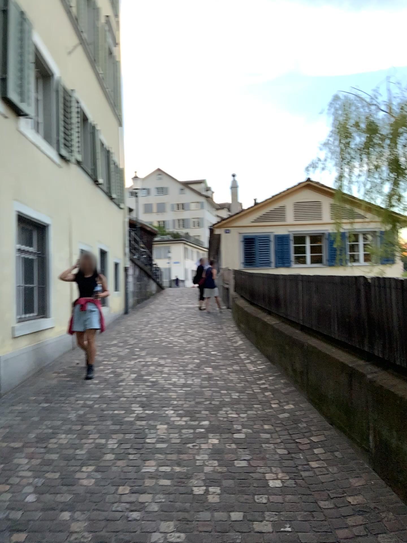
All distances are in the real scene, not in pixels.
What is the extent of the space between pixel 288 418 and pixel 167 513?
1808mm

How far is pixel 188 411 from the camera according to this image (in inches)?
173

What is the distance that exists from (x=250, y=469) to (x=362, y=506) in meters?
0.80

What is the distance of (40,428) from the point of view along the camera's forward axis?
398cm

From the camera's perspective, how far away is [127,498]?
282cm

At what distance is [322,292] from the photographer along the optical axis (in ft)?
14.1

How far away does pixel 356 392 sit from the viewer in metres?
3.33

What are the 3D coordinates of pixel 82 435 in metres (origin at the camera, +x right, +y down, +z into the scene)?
(-1.01, 1.43, 3.83)

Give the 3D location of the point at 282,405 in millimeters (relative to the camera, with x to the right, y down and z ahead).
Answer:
(790, 1389, 4516)

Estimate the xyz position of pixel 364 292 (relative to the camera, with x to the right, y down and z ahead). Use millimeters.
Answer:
(1211, 203, 3389)

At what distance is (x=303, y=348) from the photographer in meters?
4.75

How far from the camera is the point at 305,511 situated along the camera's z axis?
8.81ft

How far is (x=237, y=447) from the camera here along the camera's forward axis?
3566mm

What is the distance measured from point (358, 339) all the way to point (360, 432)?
685 mm

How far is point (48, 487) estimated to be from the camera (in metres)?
2.94
